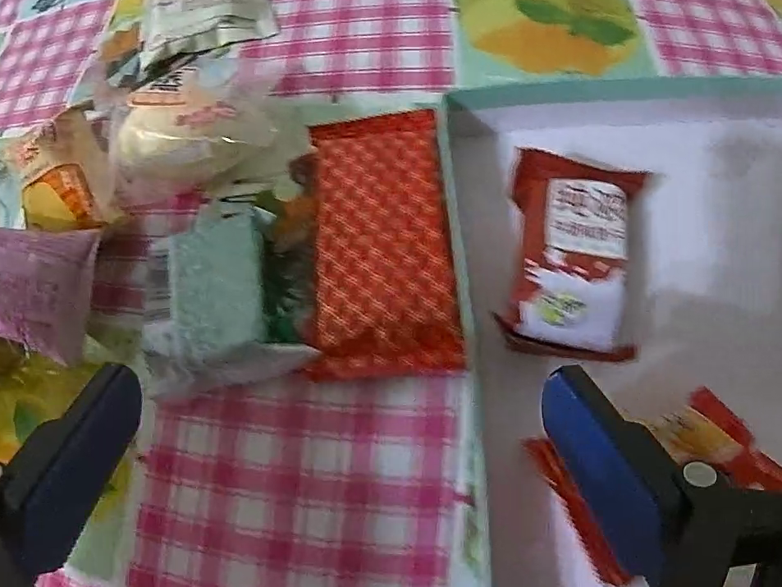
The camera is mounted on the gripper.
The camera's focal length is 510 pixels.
The scene depth at the pale green packet located at 212,291 is 0.182 m.
The scene depth at the red patterned pack located at 380,250 is 0.195 m.
The scene depth at the red-and-yellow packet located at 714,439 is 0.103 m.
The scene depth at the red sachet located at 573,250 is 0.163 m.
In reality, the red patterned pack located at 380,250 is 0.053 m wide.
